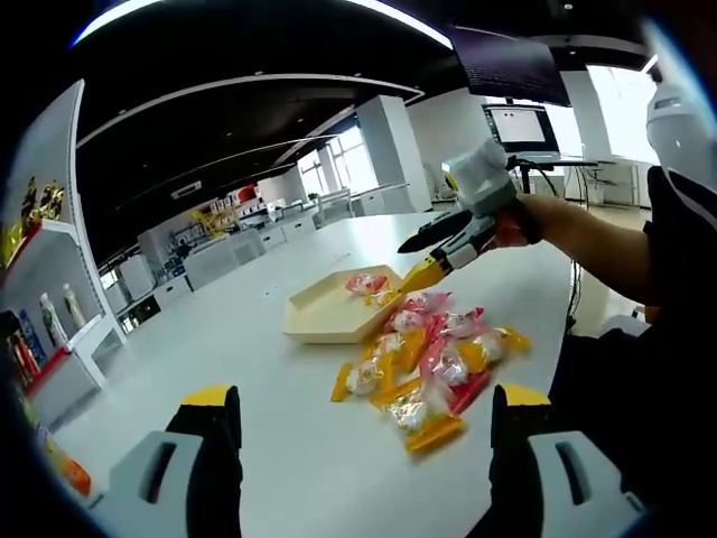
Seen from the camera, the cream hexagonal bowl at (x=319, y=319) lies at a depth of 37.3 cm.
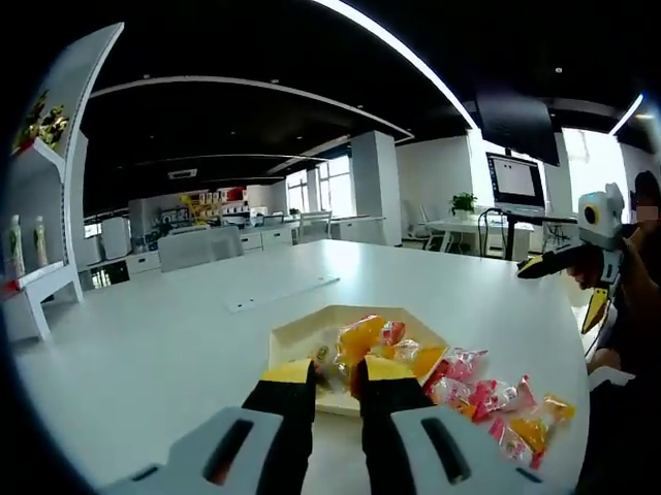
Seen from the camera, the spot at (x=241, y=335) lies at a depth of 31.4 cm.
